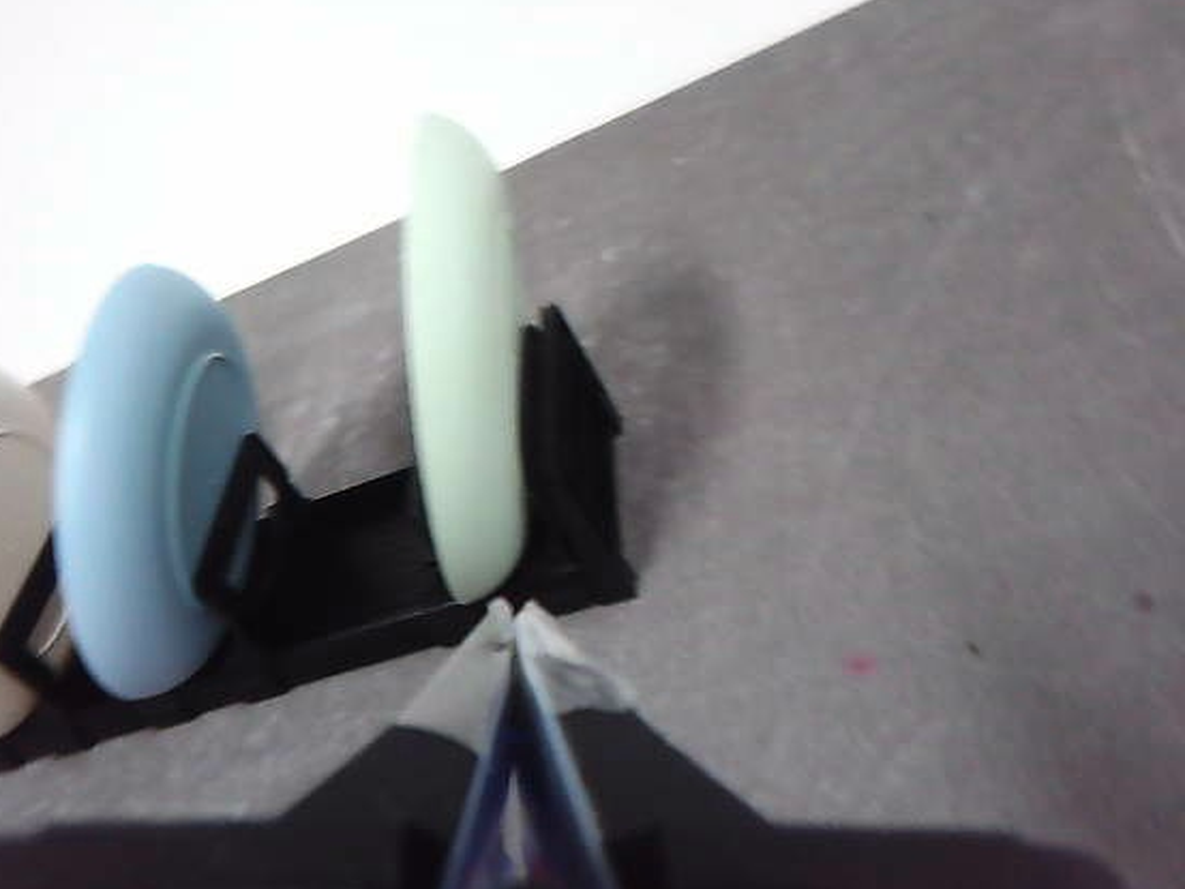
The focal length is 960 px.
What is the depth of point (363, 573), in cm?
49.2
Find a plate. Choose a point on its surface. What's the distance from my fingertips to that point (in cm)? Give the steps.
Where the fingertips would meet: pixel (515, 635), depth ≈ 13.4 cm
Plate: pixel (159, 410), depth ≈ 38.2 cm
Forward = object depth - fingertip depth = 38.2 - 13.4 = 24.8 cm
Right of the fingertips ≈ -14.1 cm
Down from the fingertips ≈ -4.1 cm
Distance = sqrt(forward^2 + right^2 + down^2) = sqrt(24.8^2 + (-14.1)^2 + (-4.1)^2) = 28.8 cm
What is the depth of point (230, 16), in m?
0.703
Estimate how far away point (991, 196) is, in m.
0.474
